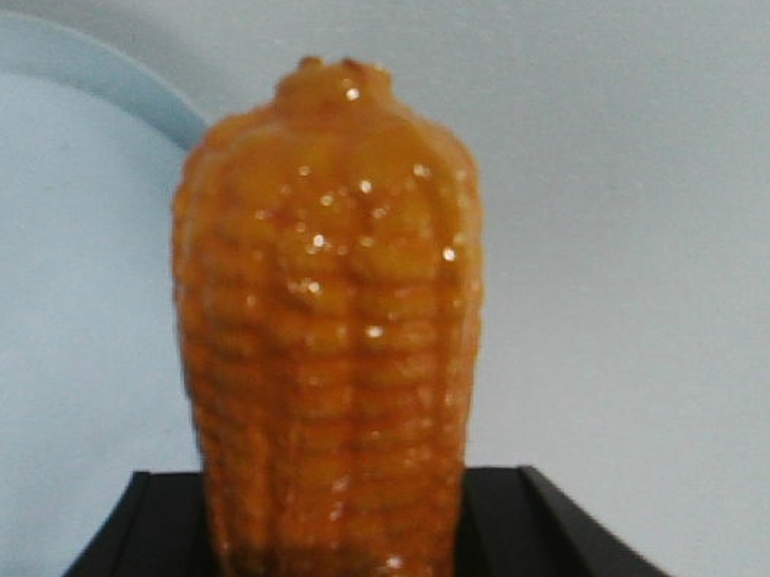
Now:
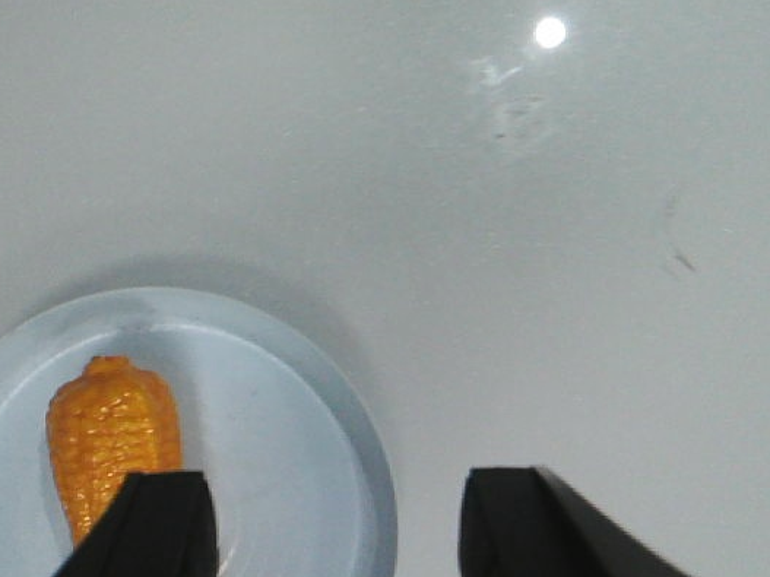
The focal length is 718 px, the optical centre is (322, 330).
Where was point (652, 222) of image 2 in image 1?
out of view
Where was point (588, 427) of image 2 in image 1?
[551, 62]
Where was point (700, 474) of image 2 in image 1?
[735, 84]
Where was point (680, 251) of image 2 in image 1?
out of view
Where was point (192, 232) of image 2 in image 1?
out of view
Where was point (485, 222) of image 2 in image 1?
out of view
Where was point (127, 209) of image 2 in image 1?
out of view
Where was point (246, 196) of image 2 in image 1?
out of view
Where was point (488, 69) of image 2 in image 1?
out of view
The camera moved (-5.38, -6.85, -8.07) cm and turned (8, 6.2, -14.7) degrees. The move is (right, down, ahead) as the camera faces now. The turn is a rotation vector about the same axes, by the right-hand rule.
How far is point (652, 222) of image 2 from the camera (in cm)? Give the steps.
Same point in image 1: out of view, so can't triangulate
Depth by eye: about 29.2 cm
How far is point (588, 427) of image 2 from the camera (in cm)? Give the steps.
Same point in image 1: (551, 62)
Lens distortion: small
Without the rotation = (551, 62) rotated by (-8, -6.2, 14.7) degrees = (506, 229)
Disparity in y = 229 - 427 = -198 px
Pixels from centre = 229 - 330 = -101 px
Depth = (focal length * move down - pixels from centre * move ahead) / disparity = (718 * (-6.85) - (-101) * (-8.07)) / (-198) = (-4918.3 - 815.07) / (-198) = -5733.37 / (-198) = 29.0 cm
